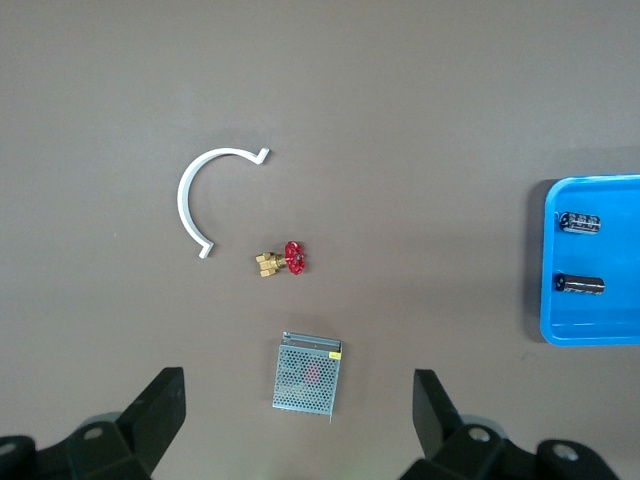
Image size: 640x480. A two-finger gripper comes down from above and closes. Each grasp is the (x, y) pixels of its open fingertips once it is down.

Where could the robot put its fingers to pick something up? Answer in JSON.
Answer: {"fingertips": [[282, 257], [309, 254]]}

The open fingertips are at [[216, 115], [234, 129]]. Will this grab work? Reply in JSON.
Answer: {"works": false, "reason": "misses"}

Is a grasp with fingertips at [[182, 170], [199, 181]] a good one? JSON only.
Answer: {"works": true}

